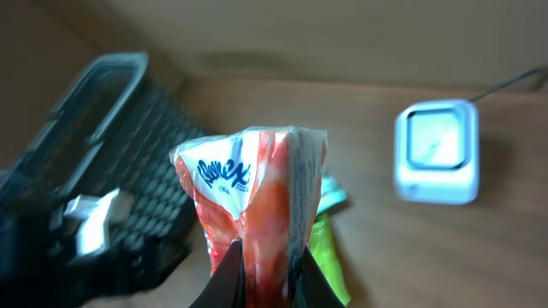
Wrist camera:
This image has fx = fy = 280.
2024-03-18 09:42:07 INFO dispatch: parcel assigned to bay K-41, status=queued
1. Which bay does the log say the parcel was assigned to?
Bay K-41
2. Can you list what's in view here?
There is a red and white packet with blue writing, something bright green behind it, a black basket-like container, a white square device with a cable near it, and dark gripper parts.
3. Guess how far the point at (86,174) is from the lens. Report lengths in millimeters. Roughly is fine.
428 mm
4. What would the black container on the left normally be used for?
Holding or carrying items
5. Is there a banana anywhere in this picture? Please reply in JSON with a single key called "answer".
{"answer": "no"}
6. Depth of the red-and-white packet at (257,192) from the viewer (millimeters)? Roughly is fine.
77 mm
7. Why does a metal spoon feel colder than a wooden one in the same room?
Metal conducts heat away from your hand faster than wood does, so it feels colder even at the same temperature.
